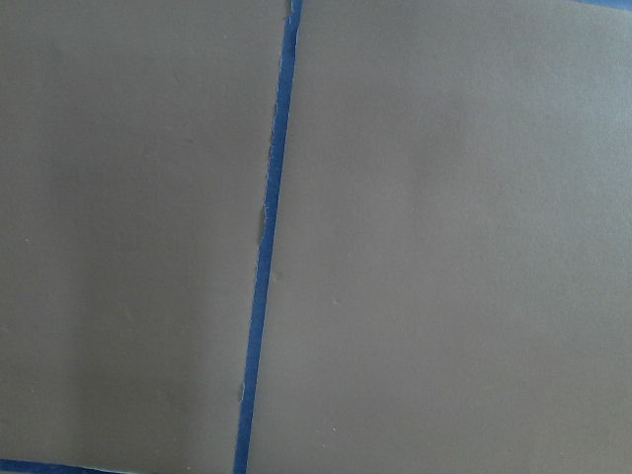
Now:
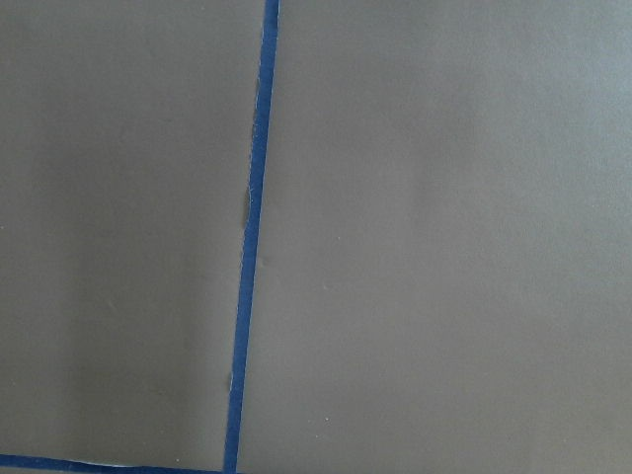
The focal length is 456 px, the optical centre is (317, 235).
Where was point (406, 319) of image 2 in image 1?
[412, 333]
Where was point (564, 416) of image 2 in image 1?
[562, 429]
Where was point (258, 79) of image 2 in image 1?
[275, 104]
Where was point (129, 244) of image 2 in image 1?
[149, 257]
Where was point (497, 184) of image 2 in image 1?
[499, 206]
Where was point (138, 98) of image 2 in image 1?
[162, 119]
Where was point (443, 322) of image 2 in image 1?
[447, 337]
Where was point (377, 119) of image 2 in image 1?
[387, 144]
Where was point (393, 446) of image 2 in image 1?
[397, 457]
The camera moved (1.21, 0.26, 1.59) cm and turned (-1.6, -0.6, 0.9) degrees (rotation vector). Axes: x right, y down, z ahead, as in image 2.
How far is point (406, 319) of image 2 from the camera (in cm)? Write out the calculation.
In image 1: (412, 333)
Lens distortion: small
With the camera's turn undone = (412, 333) rotated by (1.6, 0.6, -0.9) degrees = (418, 318)
Shift in x = 418 − 406 = 12 px
Pixels from centre = 418 − 317 = 101 px
Depth = (focal length × move right − pixels from centre × move ahead) / shift = (456 × 1.21 − 101 × 1.59) / 12 = (551.76 − 160.59) / 12 = 391.17 / 12 = 32.6 cm
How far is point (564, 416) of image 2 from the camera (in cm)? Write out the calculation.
In image 1: (562, 429)
Lens distortion: small
With the camera's turn undone = (562, 429) rotated by (1.6, 0.6, -0.9) degrees = (568, 411)
Shift in y = 411 − 416 = -5 px, too small to triangulate
Depth by eye ≈ 35.0 cm
